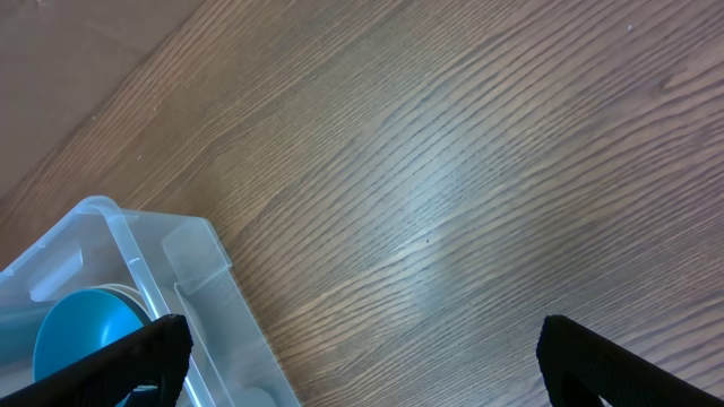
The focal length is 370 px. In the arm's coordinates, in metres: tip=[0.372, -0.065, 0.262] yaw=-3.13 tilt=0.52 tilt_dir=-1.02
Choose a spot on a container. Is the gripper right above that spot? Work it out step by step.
Container: at (174, 276)
Spot straight below the gripper: (439, 241)
Error right in the image ≈ -0.298 m
Error up in the image ≈ -0.050 m
Image right, in the arm's axes = (cos(yaw), sin(yaw)) = (cos(-3.13), sin(-3.13)) = (-1.000, -0.012)
Image up, in the arm's axes = (-sin(yaw), cos(yaw)) = (0.012, -1.000)
Move = error right * image right + error up * image up = -0.298 * (-1.000, -0.012) + (-0.050) * (0.012, -1.000) = (0.297, 0.054) m
Goal = tip + move = (0.372, -0.065) + (0.297, 0.054) = (0.669, -0.011) m
Distance to move = sqrt(0.297^2 + 0.054^2) = 0.302 m
Lined up (within 0.02 m)? 0.302 >= 0.02, so no
